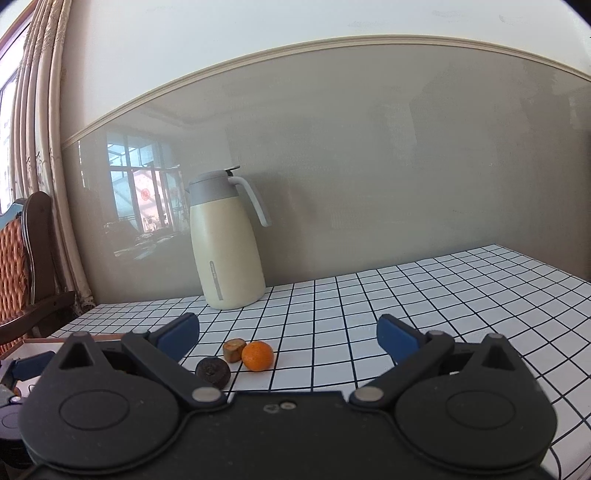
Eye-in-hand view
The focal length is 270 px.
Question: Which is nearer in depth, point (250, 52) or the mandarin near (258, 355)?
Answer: the mandarin near (258, 355)

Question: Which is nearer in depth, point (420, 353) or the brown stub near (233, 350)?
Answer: point (420, 353)

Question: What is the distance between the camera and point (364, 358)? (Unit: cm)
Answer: 30.2 cm

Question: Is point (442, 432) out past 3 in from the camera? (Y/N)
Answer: N

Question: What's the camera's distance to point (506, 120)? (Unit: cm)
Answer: 51.0 cm

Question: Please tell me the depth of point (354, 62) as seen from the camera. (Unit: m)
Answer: 0.539 m

